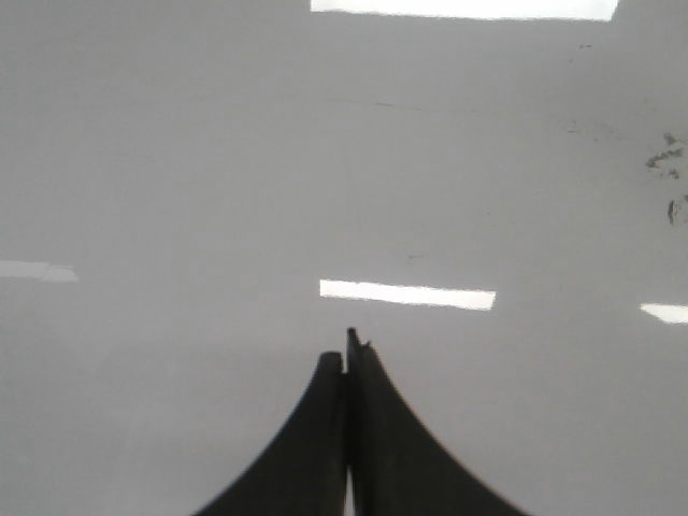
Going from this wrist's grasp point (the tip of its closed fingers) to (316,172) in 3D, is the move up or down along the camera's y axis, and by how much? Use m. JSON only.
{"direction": "up", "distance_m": 0.079}

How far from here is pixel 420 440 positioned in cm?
7.8

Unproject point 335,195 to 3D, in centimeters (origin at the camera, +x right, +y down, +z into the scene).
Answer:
(-0.3, -3.2, 33.5)

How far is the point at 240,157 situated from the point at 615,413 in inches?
10.82

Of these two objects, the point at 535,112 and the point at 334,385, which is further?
the point at 535,112

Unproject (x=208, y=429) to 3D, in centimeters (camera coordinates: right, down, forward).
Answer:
(-7.9, 10.9, 31.6)

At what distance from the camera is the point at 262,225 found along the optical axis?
1.092 feet

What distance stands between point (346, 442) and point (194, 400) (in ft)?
0.832

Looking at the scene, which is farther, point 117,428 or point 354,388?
point 117,428

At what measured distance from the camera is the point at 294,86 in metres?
0.347

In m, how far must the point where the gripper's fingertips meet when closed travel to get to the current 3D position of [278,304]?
0.213

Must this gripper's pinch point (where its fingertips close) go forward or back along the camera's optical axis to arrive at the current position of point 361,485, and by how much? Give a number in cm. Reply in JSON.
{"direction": "back", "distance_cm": 4.1}

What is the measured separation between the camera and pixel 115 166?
342 mm

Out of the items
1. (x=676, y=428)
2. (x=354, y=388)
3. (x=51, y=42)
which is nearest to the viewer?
(x=354, y=388)

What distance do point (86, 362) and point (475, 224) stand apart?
253mm

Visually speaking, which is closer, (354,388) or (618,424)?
(354,388)

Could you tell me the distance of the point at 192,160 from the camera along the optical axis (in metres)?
0.341

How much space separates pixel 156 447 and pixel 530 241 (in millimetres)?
258

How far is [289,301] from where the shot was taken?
12.81 inches

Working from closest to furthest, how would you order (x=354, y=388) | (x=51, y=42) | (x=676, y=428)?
(x=354, y=388) < (x=676, y=428) < (x=51, y=42)

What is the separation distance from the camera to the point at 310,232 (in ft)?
1.087

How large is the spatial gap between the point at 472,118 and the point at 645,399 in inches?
7.79

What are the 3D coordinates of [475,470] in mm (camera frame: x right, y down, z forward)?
(78, 130, 309)

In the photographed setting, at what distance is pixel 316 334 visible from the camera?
1.057 ft

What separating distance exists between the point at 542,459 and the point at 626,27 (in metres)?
0.279

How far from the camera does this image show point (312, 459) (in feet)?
0.240

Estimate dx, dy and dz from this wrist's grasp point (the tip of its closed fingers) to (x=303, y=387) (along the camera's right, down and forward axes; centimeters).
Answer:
(-2.5, 5.3, 20.2)
